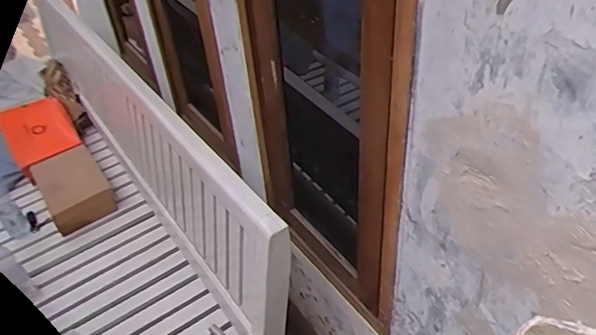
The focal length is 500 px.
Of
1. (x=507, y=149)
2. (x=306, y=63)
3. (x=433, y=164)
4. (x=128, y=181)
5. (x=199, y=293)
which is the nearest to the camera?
(x=507, y=149)

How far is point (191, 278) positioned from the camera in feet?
4.91

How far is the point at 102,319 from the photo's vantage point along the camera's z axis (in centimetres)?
141.1

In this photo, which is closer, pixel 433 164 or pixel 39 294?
pixel 433 164

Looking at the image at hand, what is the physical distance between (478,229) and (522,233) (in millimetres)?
74

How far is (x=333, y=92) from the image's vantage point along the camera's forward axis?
2405mm

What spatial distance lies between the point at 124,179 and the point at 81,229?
284 mm

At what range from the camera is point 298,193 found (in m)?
1.80

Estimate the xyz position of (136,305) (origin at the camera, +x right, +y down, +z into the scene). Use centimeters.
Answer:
(-47.0, 40.2, 143.7)

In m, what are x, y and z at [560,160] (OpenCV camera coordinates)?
(0.274, -0.007, 0.517)

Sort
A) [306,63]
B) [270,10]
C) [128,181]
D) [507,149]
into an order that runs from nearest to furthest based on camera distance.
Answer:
[507,149]
[270,10]
[128,181]
[306,63]

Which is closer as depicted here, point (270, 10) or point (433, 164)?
point (433, 164)

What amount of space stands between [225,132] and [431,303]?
0.87m

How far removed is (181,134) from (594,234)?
3.084ft

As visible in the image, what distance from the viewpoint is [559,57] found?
0.47 meters

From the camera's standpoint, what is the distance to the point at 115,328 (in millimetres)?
1377

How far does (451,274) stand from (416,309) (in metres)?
0.17

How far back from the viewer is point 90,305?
1445mm

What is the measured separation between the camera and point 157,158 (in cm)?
149.7

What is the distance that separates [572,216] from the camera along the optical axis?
535 mm

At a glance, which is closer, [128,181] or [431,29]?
[431,29]

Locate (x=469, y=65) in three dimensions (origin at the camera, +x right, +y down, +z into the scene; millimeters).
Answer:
(196, -117, 566)

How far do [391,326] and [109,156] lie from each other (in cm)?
139.8
